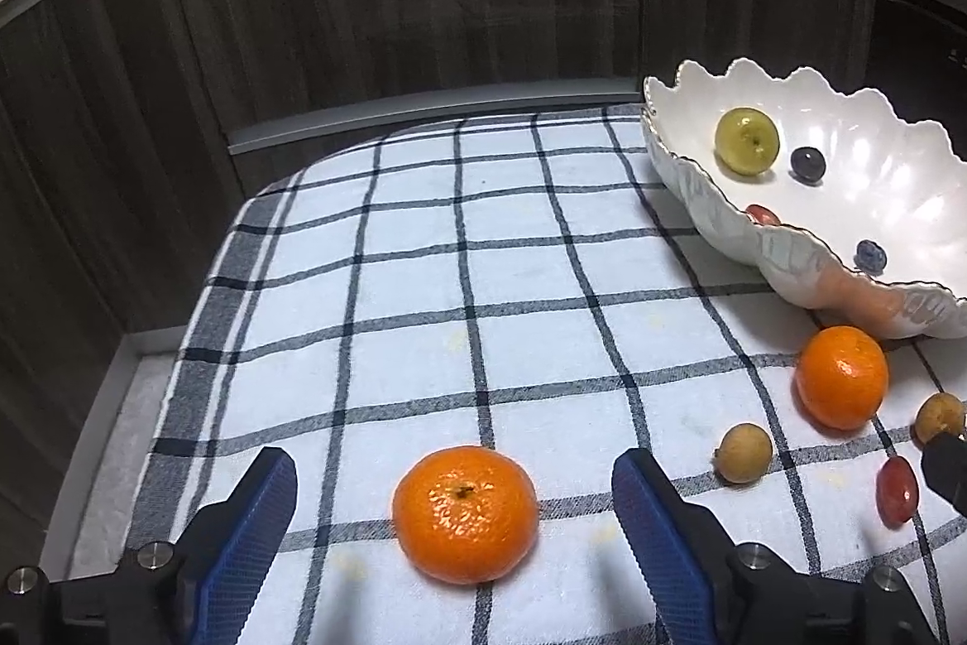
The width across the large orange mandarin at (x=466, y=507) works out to 4.4 cm.
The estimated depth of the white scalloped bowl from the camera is 28.0 cm.
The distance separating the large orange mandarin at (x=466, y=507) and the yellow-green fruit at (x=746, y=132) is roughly 29.8 cm.
